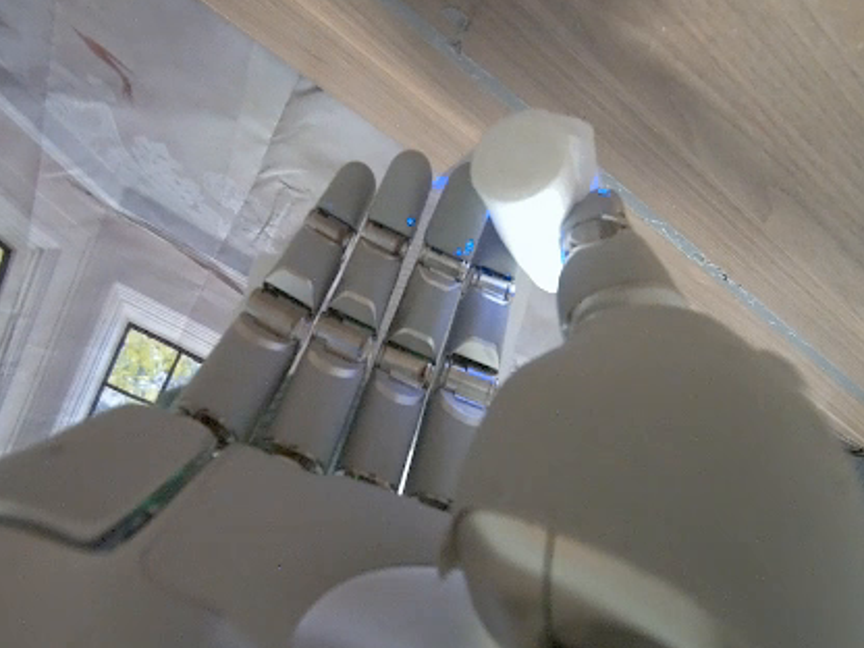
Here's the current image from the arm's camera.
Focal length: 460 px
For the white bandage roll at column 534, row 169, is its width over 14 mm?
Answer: Yes
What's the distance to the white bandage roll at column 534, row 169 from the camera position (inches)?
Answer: Close to 4.1 in.
